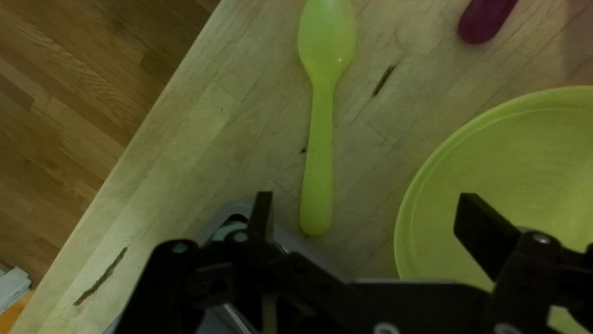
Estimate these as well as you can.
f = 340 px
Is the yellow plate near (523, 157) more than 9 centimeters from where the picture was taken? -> Yes.
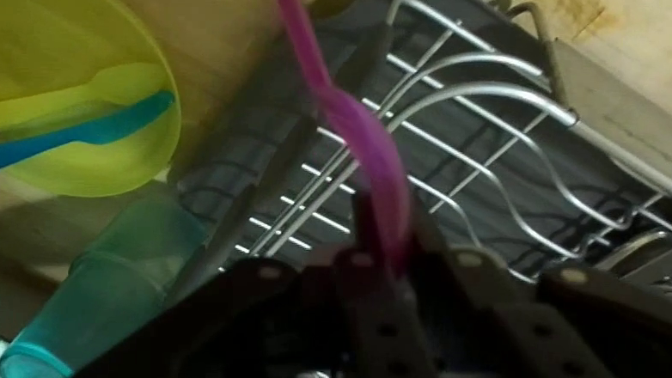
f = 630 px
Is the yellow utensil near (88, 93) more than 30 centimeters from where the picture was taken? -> Yes.
